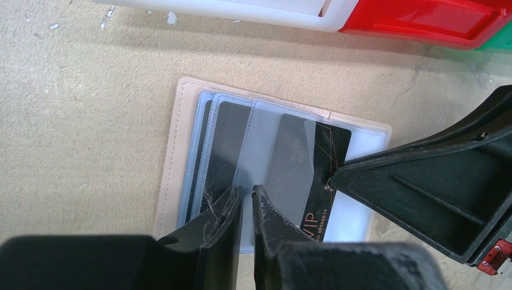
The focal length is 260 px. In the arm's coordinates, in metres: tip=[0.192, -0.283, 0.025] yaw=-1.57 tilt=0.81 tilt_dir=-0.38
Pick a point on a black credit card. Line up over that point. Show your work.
Black credit card: pixel (311, 142)
Spot straight below the gripper: (237, 184)
Offset right in the image ≈ 0.050 m
Offset up in the image ≈ 0.026 m
Image right, in the arm's axes = (cos(yaw), sin(yaw)) = (cos(-1.57), sin(-1.57)) = (0.001, -1.000)
Image up, in the arm's axes = (-sin(yaw), cos(yaw)) = (1.000, 0.001)
Move = offset right × image right + offset up × image up = 0.050 × (0.001, -1.000) + 0.026 × (1.000, 0.001) = (0.026, -0.050) m
Goal = tip + move = (0.192, -0.283) + (0.026, -0.050) = (0.218, -0.333) m
Length of the move = √(0.026² + (-0.050)²) = 0.056 m
Lined up already (within 0.02 m)? 0.056 ≥ 0.02, so no
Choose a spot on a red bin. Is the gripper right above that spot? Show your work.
Red bin: pixel (452, 23)
Spot straight below the gripper: (237, 184)
Offset right in the image ≈ 0.128 m
Offset up in the image ≈ 0.102 m
Image right, in the arm's axes = (cos(yaw), sin(yaw)) = (cos(-1.57), sin(-1.57)) = (0.001, -1.000)
Image up, in the arm's axes = (-sin(yaw), cos(yaw)) = (1.000, 0.001)
Move = offset right × image right + offset up × image up = 0.128 × (0.001, -1.000) + 0.102 × (1.000, 0.001) = (0.102, -0.128) m
Goal = tip + move = (0.192, -0.283) + (0.102, -0.128) = (0.294, -0.411) m
Length of the move = √(0.102² + (-0.128)²) = 0.164 m
Lined up (within 0.02 m)? 0.164 ≥ 0.02, so no
